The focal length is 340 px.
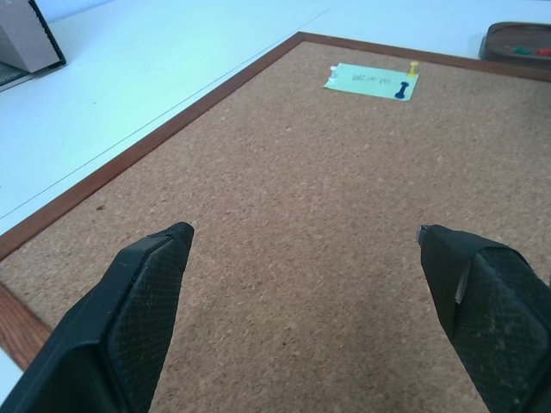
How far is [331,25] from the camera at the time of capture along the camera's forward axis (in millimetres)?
443

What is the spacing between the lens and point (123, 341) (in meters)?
0.061

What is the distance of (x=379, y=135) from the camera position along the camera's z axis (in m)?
0.247

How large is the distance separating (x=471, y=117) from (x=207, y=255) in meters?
0.221

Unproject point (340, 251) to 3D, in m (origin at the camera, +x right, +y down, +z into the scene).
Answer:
(0.034, 0.023, 0.179)

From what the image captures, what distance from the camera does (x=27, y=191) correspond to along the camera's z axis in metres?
0.252

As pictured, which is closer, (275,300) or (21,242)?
(275,300)

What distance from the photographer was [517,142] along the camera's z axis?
23.1cm

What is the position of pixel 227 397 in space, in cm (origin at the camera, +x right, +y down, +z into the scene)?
(-1.9, 7.7, 13.6)

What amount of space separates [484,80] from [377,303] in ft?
0.809

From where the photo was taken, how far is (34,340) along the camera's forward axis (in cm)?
15.9

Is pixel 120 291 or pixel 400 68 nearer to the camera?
pixel 120 291

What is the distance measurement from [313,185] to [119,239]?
4.79 inches

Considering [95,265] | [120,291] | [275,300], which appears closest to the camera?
[120,291]

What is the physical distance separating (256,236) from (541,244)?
150 millimetres

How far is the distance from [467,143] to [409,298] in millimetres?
136

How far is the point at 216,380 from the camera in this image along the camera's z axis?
0.141m

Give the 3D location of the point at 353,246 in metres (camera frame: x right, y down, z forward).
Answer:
(0.042, 0.020, 0.181)

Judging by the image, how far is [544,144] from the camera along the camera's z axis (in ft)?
0.748

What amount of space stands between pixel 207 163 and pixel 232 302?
11.1 centimetres

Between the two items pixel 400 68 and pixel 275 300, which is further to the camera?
pixel 400 68

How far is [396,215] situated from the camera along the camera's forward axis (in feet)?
0.635

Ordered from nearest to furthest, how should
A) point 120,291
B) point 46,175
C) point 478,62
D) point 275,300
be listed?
point 120,291 → point 275,300 → point 46,175 → point 478,62
